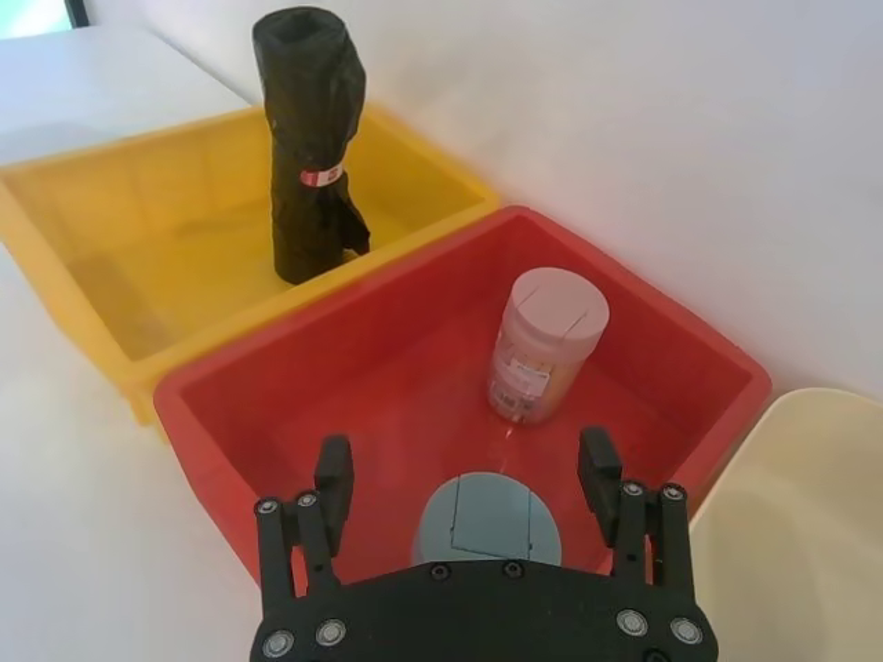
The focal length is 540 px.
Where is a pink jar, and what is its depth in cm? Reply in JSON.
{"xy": [545, 346], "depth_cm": 25.9}
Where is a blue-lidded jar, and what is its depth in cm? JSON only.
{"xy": [487, 516], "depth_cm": 18.6}
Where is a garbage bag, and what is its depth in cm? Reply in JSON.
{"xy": [312, 139], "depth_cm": 27.6}
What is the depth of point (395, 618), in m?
0.102
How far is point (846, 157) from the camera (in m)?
0.235
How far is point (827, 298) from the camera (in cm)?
26.7
